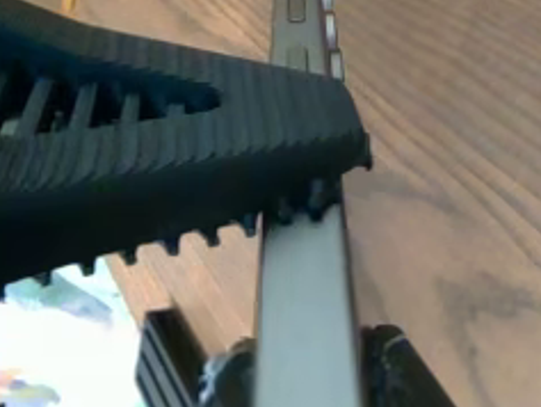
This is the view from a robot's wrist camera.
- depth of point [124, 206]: 65 mm
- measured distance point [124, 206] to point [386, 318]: 264 mm
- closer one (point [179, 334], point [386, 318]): point [386, 318]
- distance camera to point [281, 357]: 76 mm
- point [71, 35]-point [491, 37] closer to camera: point [71, 35]
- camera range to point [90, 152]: 66 mm
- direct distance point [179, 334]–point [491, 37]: 327 mm
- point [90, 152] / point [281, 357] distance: 28 mm
